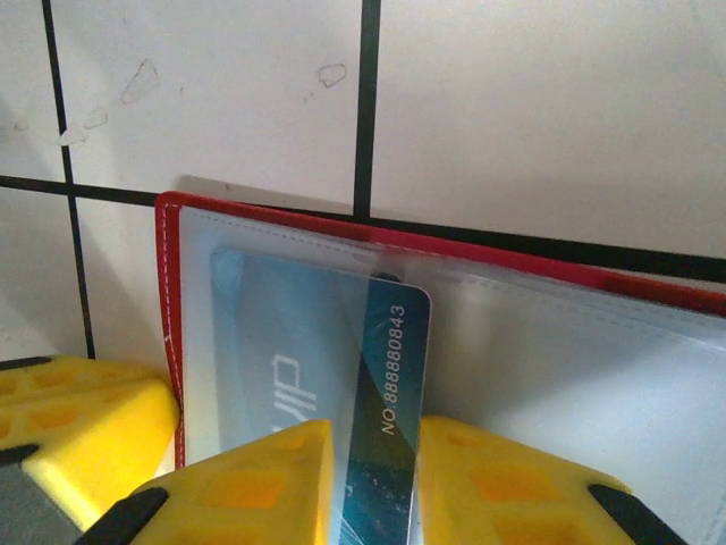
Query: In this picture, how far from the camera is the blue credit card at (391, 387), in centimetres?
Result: Close to 8.8 centimetres.
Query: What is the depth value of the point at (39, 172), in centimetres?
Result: Maybe 14.1 centimetres.
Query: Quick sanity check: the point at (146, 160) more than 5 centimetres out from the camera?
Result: yes
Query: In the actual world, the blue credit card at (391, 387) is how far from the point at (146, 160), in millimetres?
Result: About 88 millimetres, straight-line.
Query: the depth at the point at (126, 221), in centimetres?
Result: The camera is 12.8 centimetres from the point at (126, 221).
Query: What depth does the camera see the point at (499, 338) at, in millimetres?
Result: 79 millimetres from the camera.
